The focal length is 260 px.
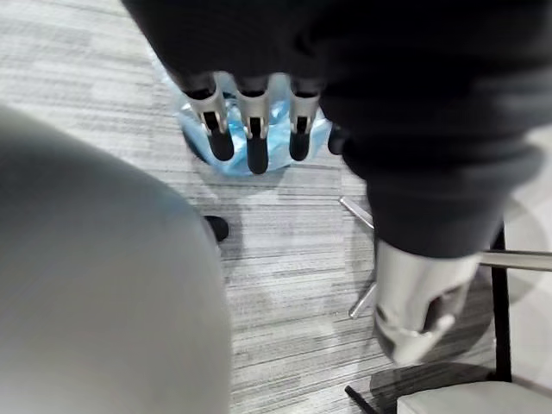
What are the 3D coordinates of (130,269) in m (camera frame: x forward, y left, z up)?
(0.107, 0.063, -0.023)

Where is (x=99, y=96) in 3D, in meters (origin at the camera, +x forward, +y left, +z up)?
(0.505, 0.357, 0.227)

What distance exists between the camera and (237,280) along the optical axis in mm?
590

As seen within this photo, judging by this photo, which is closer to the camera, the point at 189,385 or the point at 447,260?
the point at 447,260

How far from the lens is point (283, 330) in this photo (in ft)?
2.055

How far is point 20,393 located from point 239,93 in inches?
5.19

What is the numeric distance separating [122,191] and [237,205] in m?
0.481

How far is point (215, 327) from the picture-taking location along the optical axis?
0.507ft

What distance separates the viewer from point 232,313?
58.2 cm

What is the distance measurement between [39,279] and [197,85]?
0.086m

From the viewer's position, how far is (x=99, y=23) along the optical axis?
51.2 cm

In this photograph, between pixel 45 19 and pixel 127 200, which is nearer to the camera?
pixel 127 200

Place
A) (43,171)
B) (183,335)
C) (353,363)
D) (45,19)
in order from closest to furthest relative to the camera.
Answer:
(43,171), (183,335), (45,19), (353,363)

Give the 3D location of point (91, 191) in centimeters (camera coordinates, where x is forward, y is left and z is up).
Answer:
(10.5, 7.7, 0.9)

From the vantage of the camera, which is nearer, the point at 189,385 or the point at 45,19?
the point at 189,385

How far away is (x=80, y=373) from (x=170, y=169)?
20.38 inches

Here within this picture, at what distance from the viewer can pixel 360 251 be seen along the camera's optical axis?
2.396 feet

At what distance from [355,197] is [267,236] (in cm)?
28.6

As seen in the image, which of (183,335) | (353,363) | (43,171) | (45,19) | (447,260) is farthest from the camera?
(353,363)

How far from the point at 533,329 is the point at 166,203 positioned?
1094 mm

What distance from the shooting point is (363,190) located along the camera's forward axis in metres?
0.748

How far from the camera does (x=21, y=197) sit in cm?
8.1

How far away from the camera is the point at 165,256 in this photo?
5.06 inches
